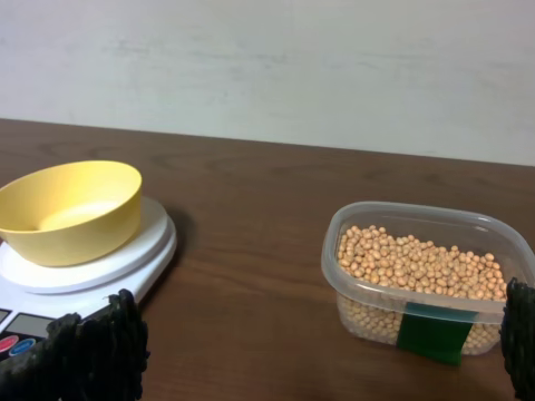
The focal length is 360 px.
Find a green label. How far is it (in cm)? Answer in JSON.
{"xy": [431, 335], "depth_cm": 25.8}
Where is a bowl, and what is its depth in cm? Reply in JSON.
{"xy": [62, 213], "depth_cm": 34.5}
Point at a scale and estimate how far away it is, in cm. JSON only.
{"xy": [20, 294], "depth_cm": 29.3}
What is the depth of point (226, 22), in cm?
54.6
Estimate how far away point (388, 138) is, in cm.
59.9
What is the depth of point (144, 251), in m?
0.32
